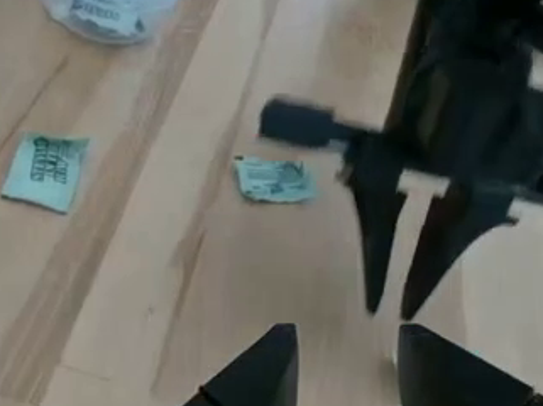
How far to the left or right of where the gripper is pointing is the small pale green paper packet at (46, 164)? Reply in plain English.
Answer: The sideways correction needed to align the end effector with the small pale green paper packet at (46, 164) is 14.6 cm to the left.
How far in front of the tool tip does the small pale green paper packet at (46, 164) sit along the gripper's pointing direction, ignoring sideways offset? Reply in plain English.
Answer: In the pointing direction, the distance still to close between the jaws and the small pale green paper packet at (46, 164) is 20.2 cm.
